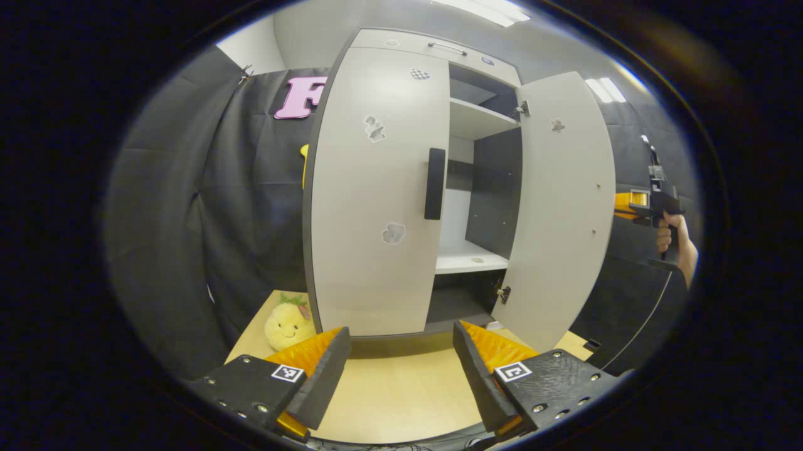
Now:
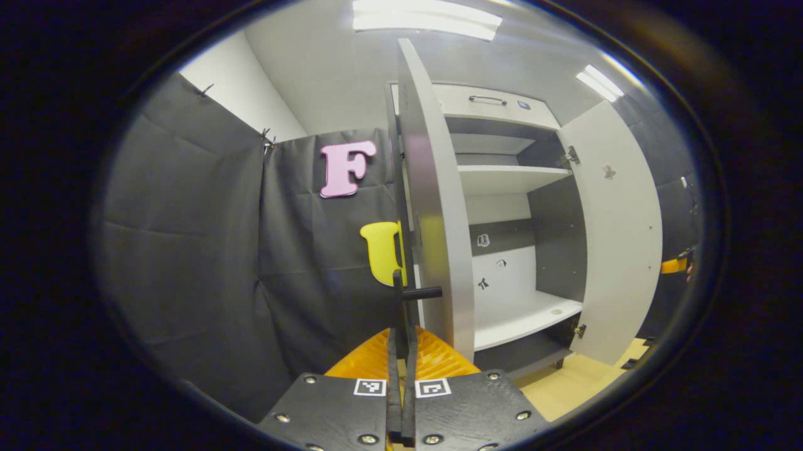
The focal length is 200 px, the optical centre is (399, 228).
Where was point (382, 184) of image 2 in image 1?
hidden
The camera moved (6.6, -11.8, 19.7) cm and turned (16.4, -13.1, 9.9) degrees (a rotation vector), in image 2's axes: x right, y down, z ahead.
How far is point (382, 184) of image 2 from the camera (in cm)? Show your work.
Match in image 1: hidden, so can't triangulate
Depth ~ 73.3 cm
